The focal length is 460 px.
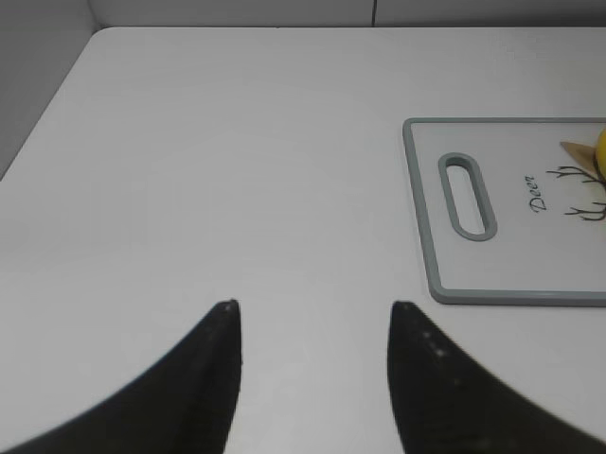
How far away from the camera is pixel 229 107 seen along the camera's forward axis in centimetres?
54.9

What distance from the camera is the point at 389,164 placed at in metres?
0.48

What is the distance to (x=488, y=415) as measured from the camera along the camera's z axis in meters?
0.07

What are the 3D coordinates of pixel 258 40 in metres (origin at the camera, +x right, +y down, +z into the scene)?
(-0.066, -0.237, 0.643)

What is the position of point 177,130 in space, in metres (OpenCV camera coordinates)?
(-0.144, -0.093, 0.524)

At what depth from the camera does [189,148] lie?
1.653ft

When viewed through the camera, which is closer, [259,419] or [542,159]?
[259,419]

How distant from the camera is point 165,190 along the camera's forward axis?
1.523ft

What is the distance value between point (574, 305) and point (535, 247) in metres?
0.06

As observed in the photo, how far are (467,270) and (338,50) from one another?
1.195 feet

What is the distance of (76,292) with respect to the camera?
15.39 inches

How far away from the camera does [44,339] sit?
0.36 metres

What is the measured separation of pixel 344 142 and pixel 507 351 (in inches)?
10.30

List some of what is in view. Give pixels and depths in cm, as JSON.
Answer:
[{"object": "board", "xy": [422, 208], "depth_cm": 43.4}]

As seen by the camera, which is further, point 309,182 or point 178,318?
point 309,182

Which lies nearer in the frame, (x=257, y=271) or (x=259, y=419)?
(x=259, y=419)

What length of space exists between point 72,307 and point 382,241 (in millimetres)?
266

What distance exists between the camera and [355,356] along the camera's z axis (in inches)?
13.79
